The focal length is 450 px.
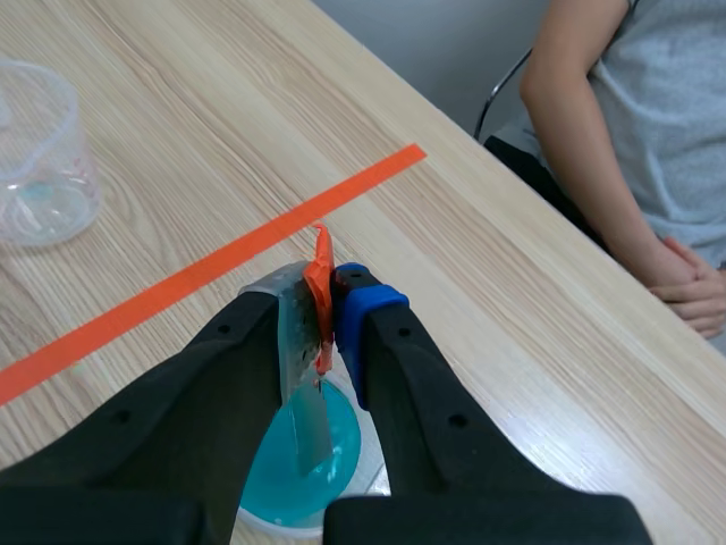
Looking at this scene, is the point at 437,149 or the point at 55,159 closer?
the point at 55,159

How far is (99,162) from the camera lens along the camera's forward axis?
0.345 meters

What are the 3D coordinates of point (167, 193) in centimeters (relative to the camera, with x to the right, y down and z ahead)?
(-15.8, -6.0, 34.5)

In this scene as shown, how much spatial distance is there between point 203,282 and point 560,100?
52.8 centimetres

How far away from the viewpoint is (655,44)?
56.7cm

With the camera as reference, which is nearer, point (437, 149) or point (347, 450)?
point (347, 450)

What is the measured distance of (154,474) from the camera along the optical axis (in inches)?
2.45

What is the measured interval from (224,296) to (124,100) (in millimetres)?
213

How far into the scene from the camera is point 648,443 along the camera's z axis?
1.076 ft

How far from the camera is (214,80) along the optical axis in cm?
41.9

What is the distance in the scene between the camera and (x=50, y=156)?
242 mm

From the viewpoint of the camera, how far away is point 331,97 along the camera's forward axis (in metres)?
0.444

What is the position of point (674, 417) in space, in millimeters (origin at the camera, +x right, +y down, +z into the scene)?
(239, 116, 344)

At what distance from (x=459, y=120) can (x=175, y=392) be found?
1.050 m

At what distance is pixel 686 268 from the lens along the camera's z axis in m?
0.563

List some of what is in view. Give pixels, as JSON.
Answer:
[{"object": "little red tag", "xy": [320, 267]}]

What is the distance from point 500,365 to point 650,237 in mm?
362

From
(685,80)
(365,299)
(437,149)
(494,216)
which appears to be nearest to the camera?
(365,299)
